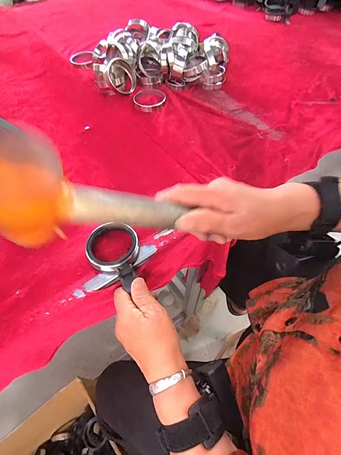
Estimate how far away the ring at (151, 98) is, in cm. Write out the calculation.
Edge pixels: (132, 100), (166, 100)
True size: about 7.4 cm
Apparent size = 166 - 132 = 34 px
Focal length: about 240 px
Distance = focal length * true size / apparent size = 240 * 7.4 / 34 = 52.2 cm
